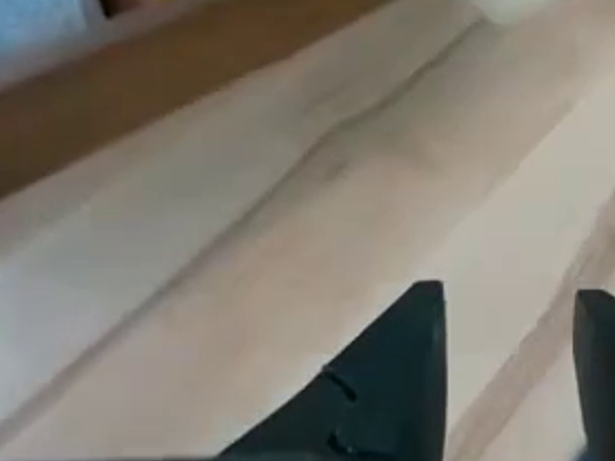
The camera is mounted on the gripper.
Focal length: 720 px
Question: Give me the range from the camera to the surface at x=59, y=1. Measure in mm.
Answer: Roughly 216mm.

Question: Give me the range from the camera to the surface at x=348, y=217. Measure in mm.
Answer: Roughly 252mm.

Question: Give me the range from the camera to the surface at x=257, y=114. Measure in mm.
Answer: Roughly 265mm.

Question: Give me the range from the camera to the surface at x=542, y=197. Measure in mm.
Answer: Roughly 266mm.

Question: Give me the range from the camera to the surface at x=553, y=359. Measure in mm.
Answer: Roughly 238mm.

